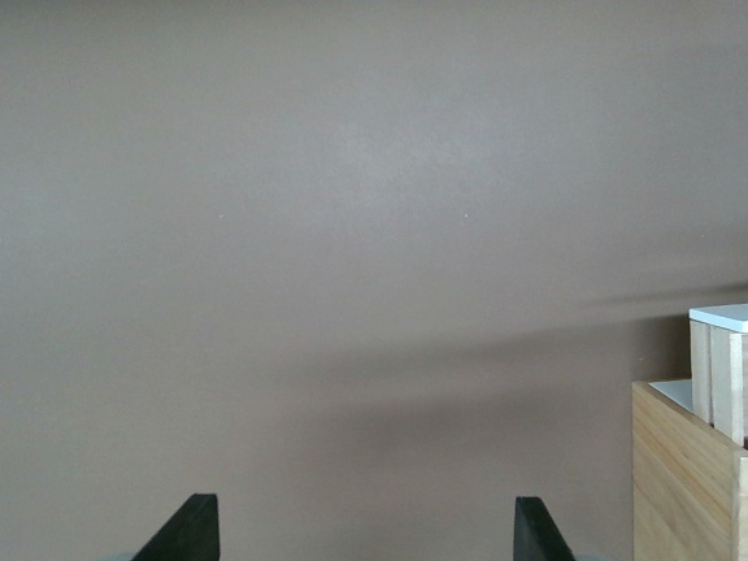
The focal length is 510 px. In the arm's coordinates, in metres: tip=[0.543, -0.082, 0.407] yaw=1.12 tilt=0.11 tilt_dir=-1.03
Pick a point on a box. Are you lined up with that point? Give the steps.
Box: at (721, 509)
Spot straight below the gripper: (413, 305)
Gap right in the picture ≈ 0.251 m
Gap up in the picture ≈ -0.137 m
Picture right, in the arm's axes = (cos(yaw), sin(yaw)) = (cos(1.12), sin(1.12)) = (0.436, 0.900)
Picture up, in the arm's axes = (-sin(yaw), cos(yaw)) = (-0.900, 0.436)
Move = gap right * picture right + gap up * picture up = 0.251 * (0.436, 0.900) + (-0.137) * (-0.900, 0.436) = (0.233, 0.166) m
Target = tip + move = (0.543, -0.082) + (0.233, 0.166) = (0.776, 0.084) m
Distance to move = sqrt(0.233^2 + 0.166^2) = 0.286 m
Lined up (within 0.02 m)? 0.286 >= 0.02, so no
